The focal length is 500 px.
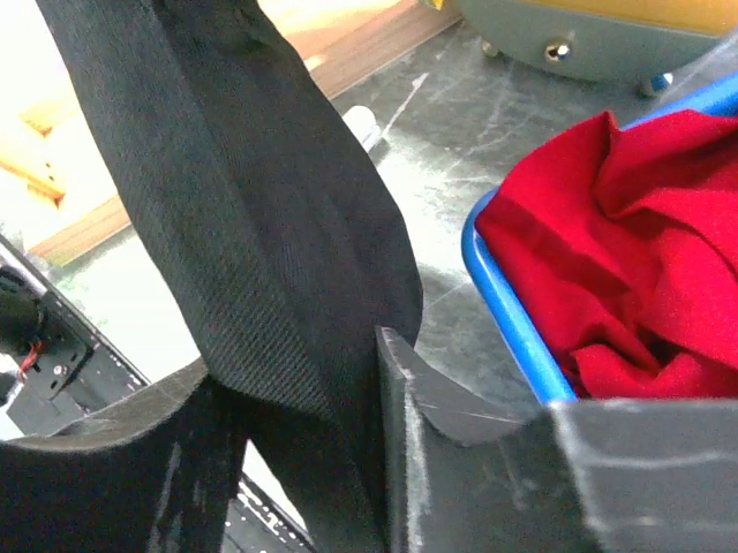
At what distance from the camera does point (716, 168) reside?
0.31 m

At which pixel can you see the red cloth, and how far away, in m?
(679, 242), 0.279 m

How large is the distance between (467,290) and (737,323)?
8.49 inches

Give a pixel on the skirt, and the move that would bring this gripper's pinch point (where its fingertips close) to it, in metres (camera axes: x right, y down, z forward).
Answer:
(276, 230), offset (-0.005, -0.028, -0.040)

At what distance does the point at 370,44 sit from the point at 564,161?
0.988 ft

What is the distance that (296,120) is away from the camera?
13.9 centimetres

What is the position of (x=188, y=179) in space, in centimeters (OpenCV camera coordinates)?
(-3.7, -2.0, 10.0)

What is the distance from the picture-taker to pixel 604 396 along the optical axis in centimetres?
27.1

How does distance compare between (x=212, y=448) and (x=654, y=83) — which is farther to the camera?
(x=654, y=83)

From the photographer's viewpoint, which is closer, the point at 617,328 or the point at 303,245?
the point at 303,245

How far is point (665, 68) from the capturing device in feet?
1.35

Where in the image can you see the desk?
(483,127)

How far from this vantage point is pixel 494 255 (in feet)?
1.03

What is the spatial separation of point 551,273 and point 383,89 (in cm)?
32.5

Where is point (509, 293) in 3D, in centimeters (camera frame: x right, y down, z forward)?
(8.5, 1.0, 31.2)

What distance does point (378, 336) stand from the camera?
0.13 metres

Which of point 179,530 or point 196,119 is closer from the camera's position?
point 179,530

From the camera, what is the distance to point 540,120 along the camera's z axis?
485mm

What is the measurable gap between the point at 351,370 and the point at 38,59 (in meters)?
0.81

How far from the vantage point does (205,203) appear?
3.96 inches
